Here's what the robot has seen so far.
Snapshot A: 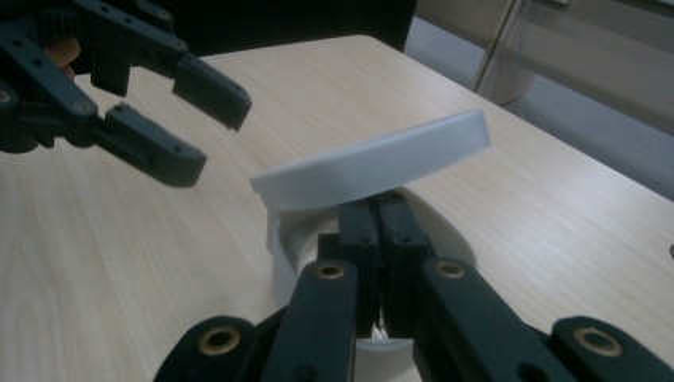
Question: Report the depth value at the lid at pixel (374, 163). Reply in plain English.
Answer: From the viewpoint of this photo, the lid at pixel (374, 163) is 88 mm away.

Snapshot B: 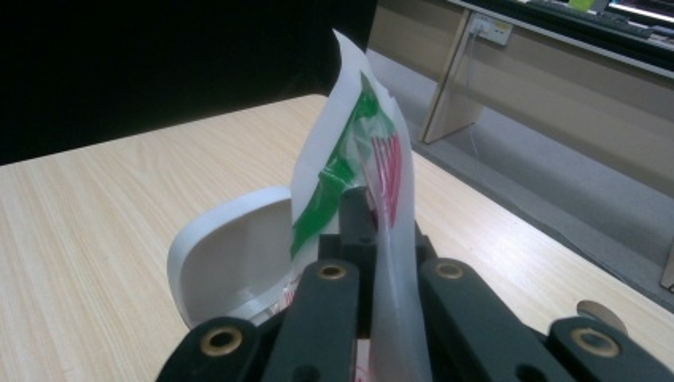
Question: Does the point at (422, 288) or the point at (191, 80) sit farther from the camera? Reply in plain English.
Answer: When the point at (422, 288) and the point at (191, 80) are compared by camera distance, the farther is the point at (191, 80).

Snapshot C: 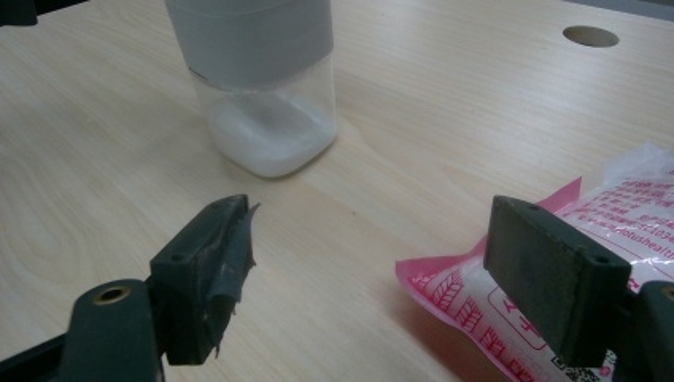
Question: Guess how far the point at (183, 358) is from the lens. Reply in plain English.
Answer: The picture puts the point at (183, 358) at a depth of 66 mm.

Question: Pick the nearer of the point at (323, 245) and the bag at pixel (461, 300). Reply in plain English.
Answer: In the depth comparison of the point at (323, 245) and the bag at pixel (461, 300), the closer one is the bag at pixel (461, 300).

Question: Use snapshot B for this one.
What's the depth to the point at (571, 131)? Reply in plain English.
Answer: The range from the camera to the point at (571, 131) is 1431 mm.

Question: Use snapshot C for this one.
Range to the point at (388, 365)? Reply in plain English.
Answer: The camera sees the point at (388, 365) at a depth of 147 mm.

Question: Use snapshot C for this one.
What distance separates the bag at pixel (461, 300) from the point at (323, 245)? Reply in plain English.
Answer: The segment joining the bag at pixel (461, 300) and the point at (323, 245) has a length of 77 mm.

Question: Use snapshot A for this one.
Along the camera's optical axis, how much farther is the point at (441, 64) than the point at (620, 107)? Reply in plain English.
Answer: Measured from the camera, the point at (441, 64) sits behind the point at (620, 107) by 834 mm.

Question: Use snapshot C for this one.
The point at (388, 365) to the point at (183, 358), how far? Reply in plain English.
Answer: Measured point to point, the point at (388, 365) and the point at (183, 358) are 105 mm apart.

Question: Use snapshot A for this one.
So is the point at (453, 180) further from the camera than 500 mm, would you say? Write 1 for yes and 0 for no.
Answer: 0

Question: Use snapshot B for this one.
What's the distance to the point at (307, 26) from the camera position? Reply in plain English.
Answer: The point at (307, 26) sits 1014 mm from the camera.

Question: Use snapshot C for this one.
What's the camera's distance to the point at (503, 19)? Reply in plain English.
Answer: Looking through the camera, the point at (503, 19) is about 381 mm away.

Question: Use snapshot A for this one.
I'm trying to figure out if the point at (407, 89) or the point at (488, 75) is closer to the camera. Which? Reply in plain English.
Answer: Depth-wise, of the point at (407, 89) and the point at (488, 75), the nearer is the point at (407, 89).

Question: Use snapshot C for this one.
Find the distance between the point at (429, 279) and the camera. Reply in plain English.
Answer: The point at (429, 279) sits 152 mm from the camera.

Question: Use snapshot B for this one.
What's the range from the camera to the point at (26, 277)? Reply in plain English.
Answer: The range from the camera to the point at (26, 277) is 293 mm.

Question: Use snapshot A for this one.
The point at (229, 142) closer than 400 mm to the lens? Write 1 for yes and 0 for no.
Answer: 1

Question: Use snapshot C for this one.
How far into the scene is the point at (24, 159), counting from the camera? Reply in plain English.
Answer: Along the camera's viewing axis, the point at (24, 159) is 249 mm out.

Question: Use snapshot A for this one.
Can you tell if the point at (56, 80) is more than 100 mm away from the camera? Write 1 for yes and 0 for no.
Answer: 1

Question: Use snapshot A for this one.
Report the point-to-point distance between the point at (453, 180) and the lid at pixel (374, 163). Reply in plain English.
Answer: The point at (453, 180) and the lid at pixel (374, 163) sit about 280 mm from each other.

